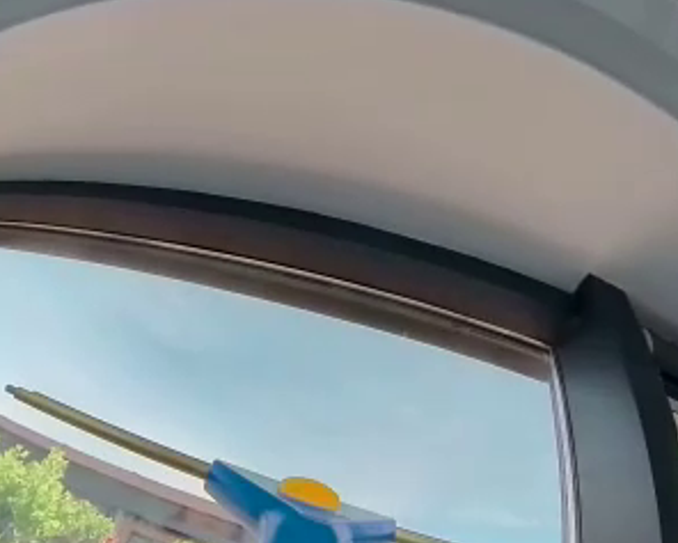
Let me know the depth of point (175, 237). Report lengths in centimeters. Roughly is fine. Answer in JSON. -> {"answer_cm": 55}
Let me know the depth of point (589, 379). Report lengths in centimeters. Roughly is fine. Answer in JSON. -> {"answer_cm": 40}
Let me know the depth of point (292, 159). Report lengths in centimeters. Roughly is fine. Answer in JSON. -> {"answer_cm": 49}
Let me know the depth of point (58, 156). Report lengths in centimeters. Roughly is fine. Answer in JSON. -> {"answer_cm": 53}
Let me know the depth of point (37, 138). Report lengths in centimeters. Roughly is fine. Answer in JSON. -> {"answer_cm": 51}
